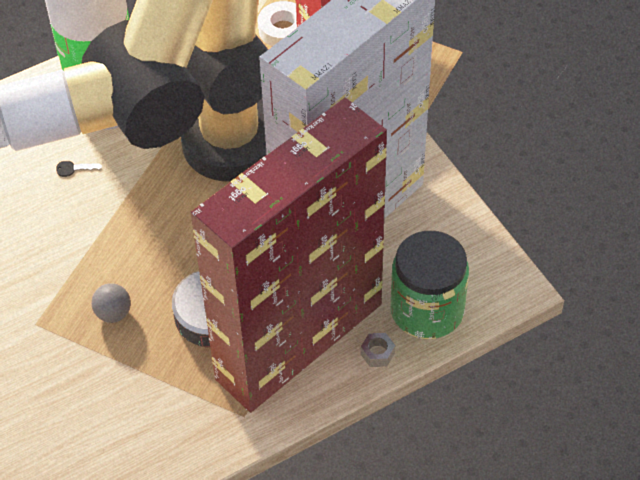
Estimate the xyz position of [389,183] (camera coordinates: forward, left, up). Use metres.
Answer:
(1.659, -0.077, 0.063)

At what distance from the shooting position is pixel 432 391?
2.421 m

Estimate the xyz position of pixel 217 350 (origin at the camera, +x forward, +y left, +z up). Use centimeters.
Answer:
(152.1, 10.4, -11.3)

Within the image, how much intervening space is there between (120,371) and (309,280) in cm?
26.0

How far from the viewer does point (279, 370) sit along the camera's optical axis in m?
1.549

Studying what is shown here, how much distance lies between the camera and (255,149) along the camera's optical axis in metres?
1.723

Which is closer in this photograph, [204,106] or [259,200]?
[259,200]

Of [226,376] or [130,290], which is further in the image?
[130,290]

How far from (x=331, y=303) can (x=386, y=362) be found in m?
0.099

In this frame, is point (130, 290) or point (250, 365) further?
point (130, 290)

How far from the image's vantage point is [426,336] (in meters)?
1.603

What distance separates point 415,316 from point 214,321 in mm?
229

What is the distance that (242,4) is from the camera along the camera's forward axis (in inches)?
61.02

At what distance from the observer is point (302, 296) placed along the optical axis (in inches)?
58.27

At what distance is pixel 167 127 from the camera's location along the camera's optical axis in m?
1.478

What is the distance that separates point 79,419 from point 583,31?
1.622 metres

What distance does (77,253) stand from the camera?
5.533 ft
